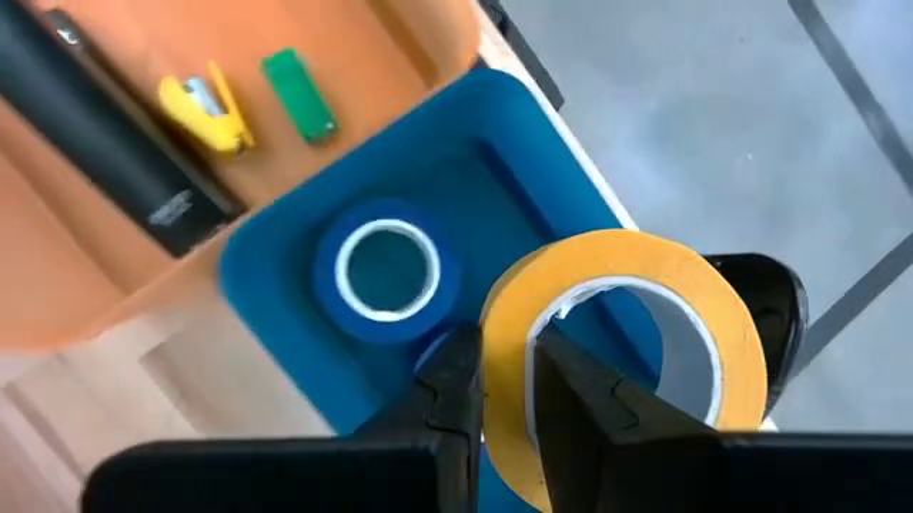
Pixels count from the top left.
Edge to edge, how wide is the dark blue roll at column 378, row 327?
5.9 cm
The dark blue roll at column 378, row 327 from the orange tray at column 90, row 275, distance?
12.4 cm
